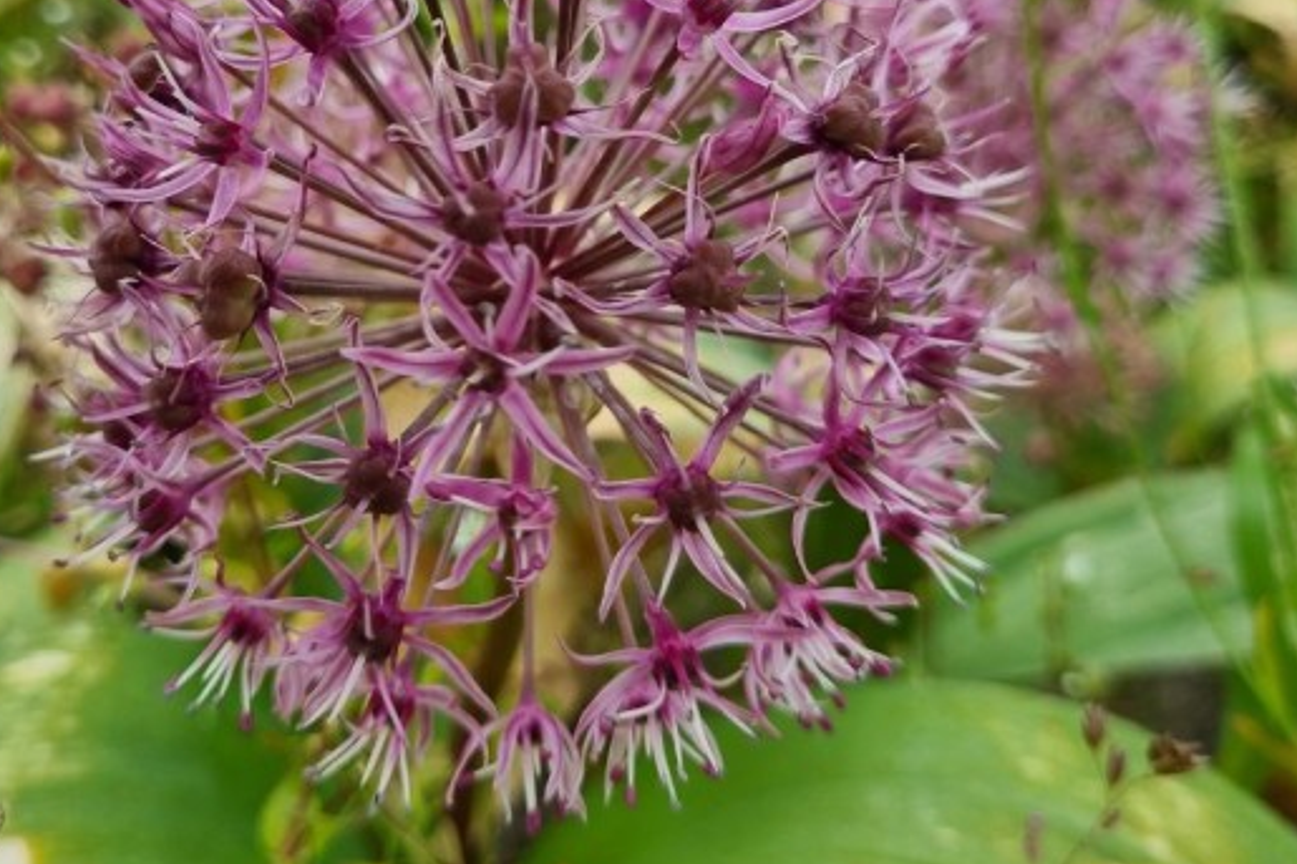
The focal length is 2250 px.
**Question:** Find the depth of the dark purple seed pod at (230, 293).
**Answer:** roughly 0.161 m

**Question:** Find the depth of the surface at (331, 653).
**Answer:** roughly 0.165 m

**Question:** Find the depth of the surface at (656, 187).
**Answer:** roughly 0.183 m

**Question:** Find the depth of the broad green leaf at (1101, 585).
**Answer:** roughly 0.241 m

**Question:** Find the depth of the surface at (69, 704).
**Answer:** roughly 0.210 m

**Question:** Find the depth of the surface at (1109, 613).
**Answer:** roughly 0.238 m

